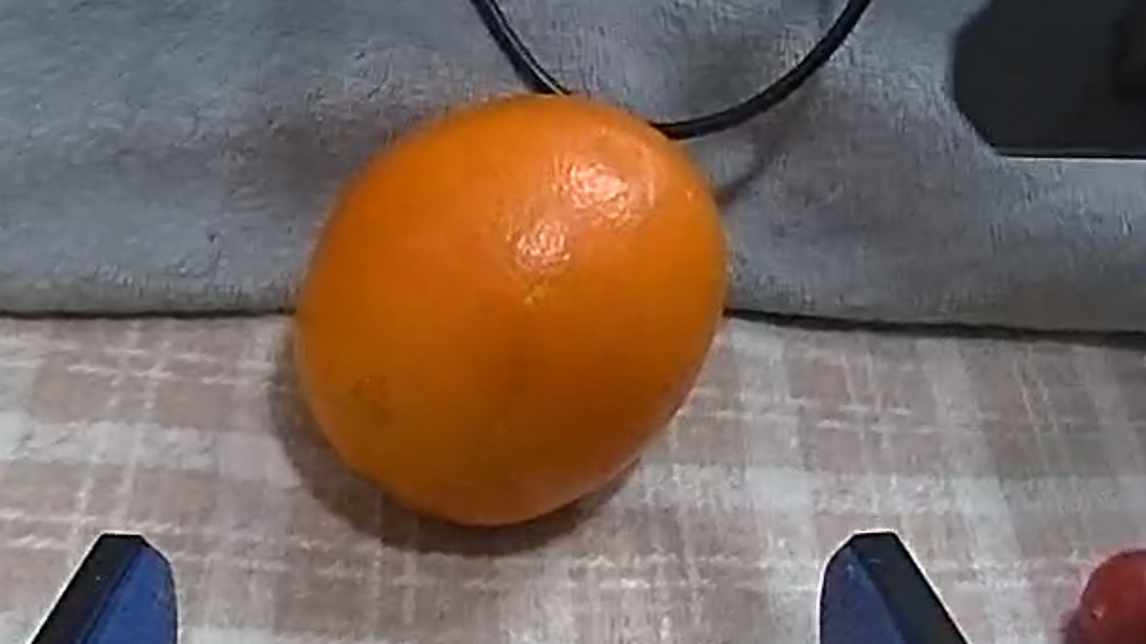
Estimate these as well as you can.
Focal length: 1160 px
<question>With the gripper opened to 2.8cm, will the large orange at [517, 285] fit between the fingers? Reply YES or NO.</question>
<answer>NO</answer>
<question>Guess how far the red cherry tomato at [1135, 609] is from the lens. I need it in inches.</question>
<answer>7.4</answer>
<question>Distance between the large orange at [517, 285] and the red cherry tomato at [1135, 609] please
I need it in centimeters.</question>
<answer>13.6</answer>
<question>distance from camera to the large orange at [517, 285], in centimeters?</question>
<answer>16.5</answer>
